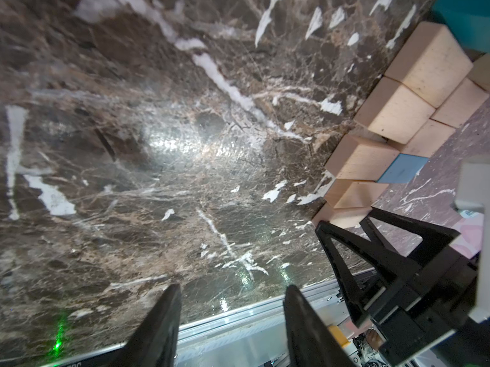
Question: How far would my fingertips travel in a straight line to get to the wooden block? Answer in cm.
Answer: 14.7

